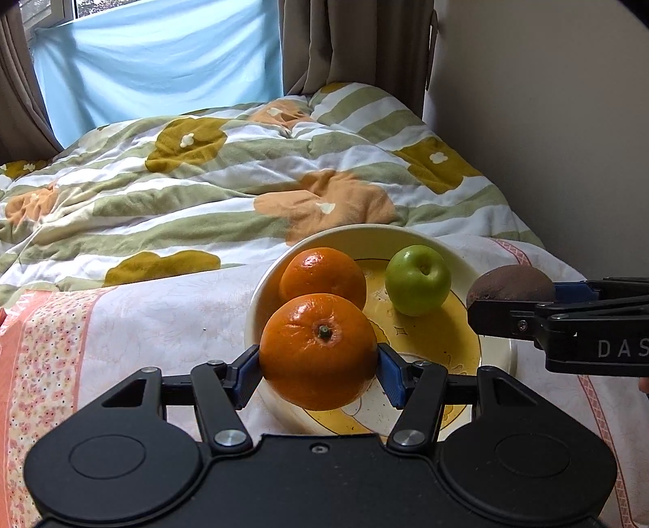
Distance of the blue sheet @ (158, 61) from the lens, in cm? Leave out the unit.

91.2

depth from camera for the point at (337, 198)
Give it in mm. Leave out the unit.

624

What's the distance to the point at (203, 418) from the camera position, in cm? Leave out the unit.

6.9

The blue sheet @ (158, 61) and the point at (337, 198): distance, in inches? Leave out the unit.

43.9

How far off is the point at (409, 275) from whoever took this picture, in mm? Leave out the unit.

211

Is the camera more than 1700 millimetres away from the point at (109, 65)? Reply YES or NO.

NO

